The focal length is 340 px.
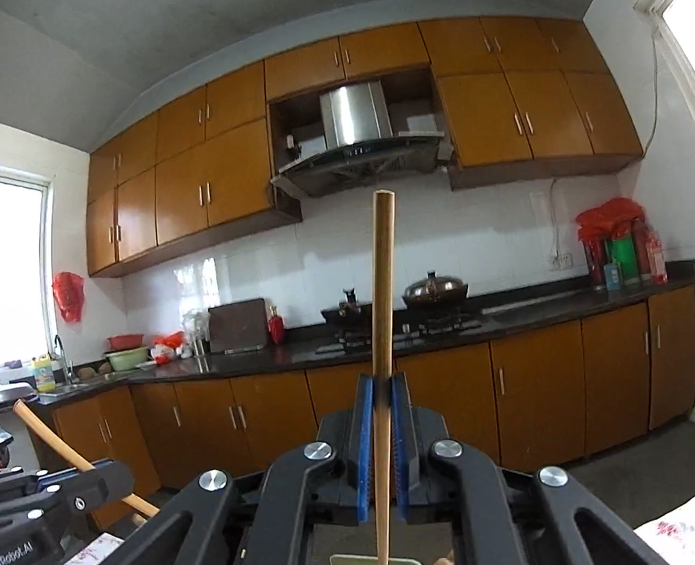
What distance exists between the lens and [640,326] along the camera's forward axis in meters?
1.058

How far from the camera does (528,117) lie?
4.495ft

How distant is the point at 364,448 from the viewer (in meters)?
0.078

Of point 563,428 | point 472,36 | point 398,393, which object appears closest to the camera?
point 398,393

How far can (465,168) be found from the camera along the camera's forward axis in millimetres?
1466

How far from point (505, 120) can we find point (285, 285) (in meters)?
1.506

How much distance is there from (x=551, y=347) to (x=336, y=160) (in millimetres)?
1235

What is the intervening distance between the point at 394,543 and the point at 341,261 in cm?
145.7

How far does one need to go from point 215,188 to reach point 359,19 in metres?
1.346

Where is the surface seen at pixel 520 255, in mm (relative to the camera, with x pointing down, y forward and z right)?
(-159, 1715, 957)

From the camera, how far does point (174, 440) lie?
4.994ft

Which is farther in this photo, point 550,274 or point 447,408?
point 550,274

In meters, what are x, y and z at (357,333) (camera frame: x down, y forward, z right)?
(0.238, 1.577, 0.044)

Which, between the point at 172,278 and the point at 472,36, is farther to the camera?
the point at 172,278

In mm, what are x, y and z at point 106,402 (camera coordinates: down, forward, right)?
(613, 1406, -1318)

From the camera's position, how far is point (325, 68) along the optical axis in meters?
1.588

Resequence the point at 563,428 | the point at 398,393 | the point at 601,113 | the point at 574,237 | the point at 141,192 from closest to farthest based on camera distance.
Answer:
the point at 398,393, the point at 563,428, the point at 601,113, the point at 574,237, the point at 141,192

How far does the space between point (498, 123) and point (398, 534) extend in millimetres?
1893

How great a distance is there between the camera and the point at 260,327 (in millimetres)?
1946

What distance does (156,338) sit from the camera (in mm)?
2171

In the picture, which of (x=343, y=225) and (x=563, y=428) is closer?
(x=563, y=428)

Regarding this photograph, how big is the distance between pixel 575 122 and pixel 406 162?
0.943 metres

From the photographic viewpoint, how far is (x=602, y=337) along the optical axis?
110.5cm
